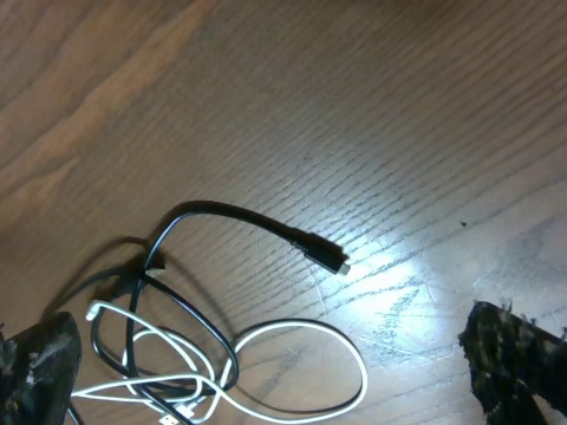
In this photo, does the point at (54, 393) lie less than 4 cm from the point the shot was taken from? No
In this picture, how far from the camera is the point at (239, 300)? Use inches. 9.5 in
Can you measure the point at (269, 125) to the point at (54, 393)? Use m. 0.151 m
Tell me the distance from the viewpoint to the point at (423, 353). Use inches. 9.4 in
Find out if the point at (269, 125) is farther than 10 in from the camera No
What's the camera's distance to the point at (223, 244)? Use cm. 22.8 cm
